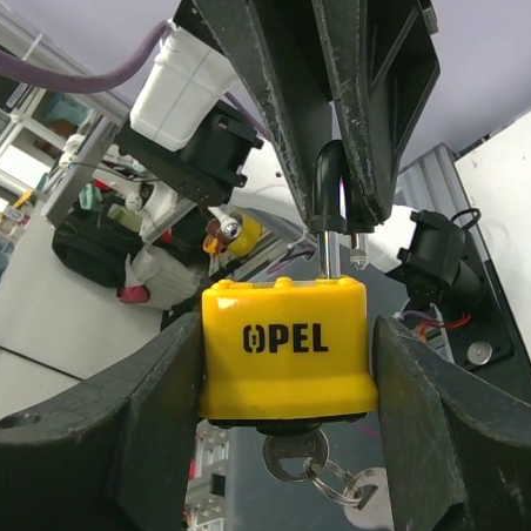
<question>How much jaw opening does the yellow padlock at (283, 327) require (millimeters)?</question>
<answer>42 mm</answer>
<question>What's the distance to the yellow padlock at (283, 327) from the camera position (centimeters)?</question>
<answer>13.3 cm</answer>
